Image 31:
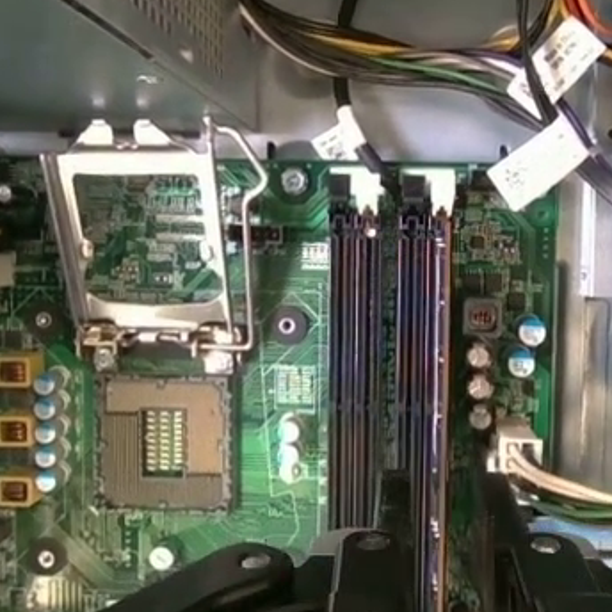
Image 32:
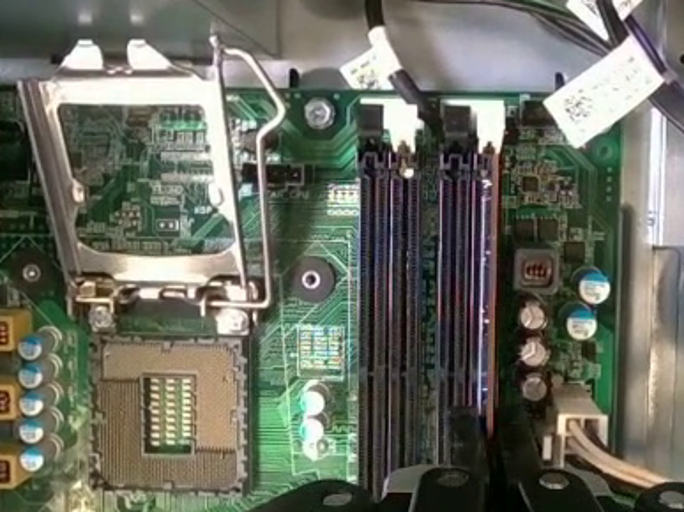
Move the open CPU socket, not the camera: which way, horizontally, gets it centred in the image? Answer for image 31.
Right.
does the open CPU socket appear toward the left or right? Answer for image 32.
Left.
